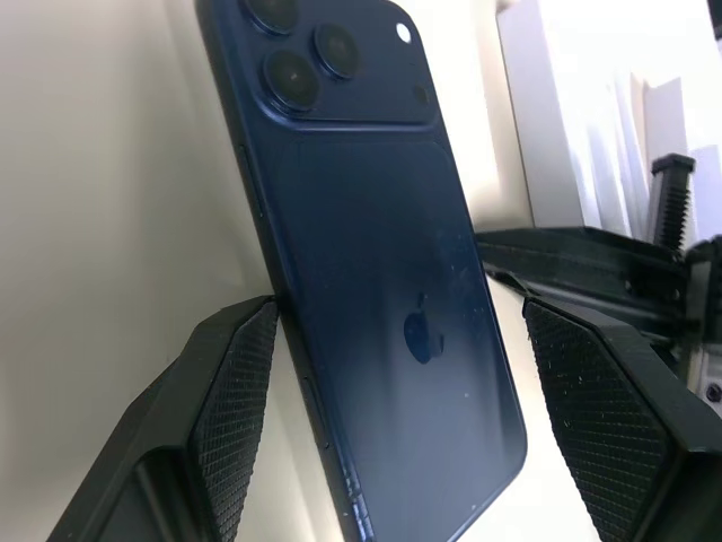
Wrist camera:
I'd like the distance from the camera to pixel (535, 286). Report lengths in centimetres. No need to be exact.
Around 14 cm

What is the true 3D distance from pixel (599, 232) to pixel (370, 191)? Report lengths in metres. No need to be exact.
Around 0.08 m

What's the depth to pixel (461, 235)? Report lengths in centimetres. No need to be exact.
Around 13 cm

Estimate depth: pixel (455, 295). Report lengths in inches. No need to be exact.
Around 5 in

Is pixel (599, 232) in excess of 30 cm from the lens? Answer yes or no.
No

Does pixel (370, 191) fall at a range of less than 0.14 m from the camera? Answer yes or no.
Yes

